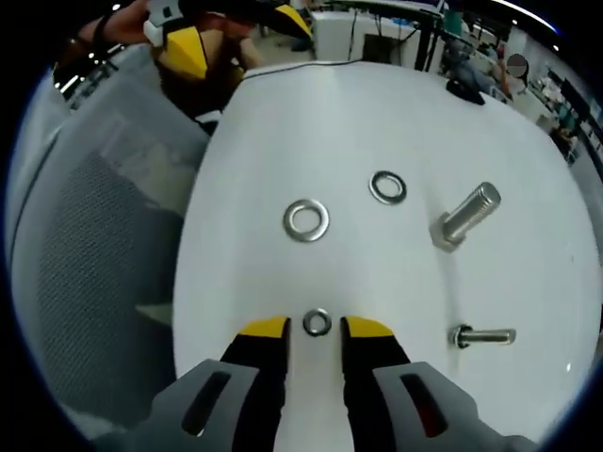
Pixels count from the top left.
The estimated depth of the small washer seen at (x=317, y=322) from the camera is 12.6cm.
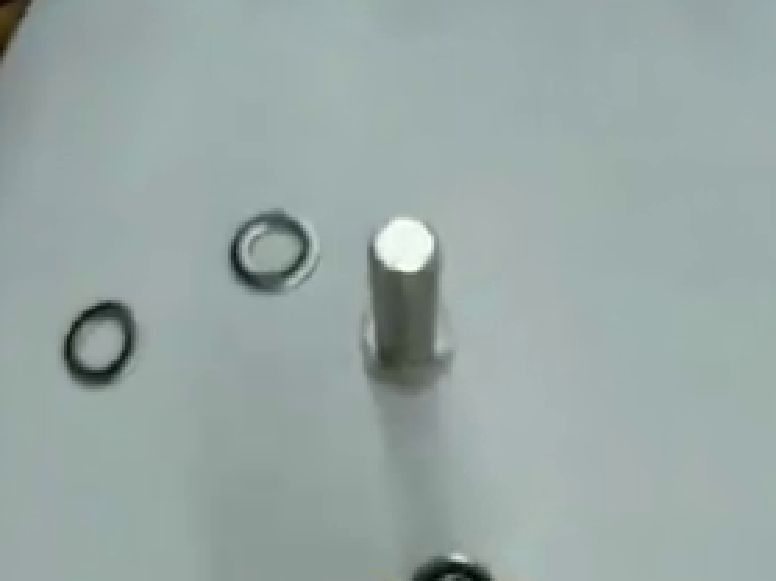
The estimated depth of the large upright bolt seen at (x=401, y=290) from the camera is 15.6cm.
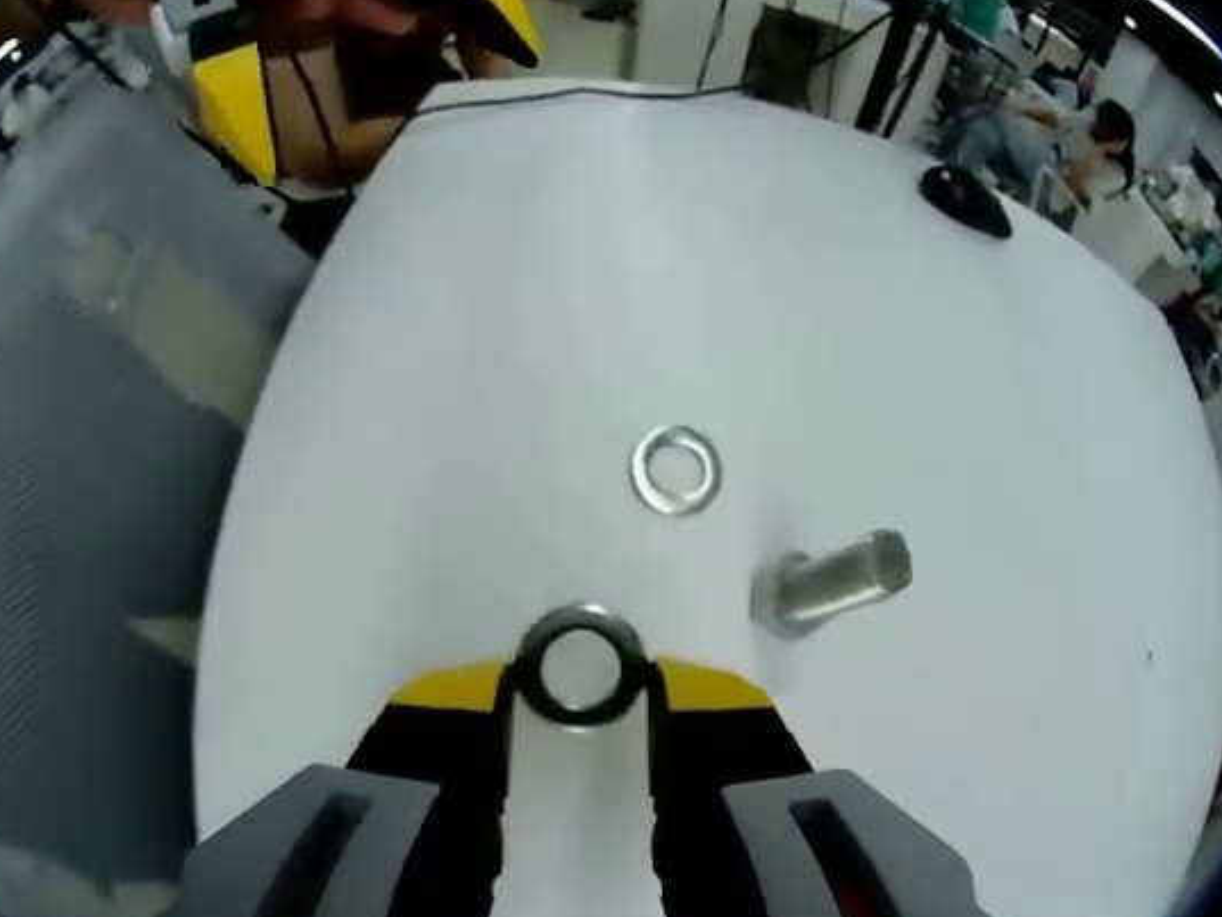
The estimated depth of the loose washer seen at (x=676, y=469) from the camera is 18.3cm.
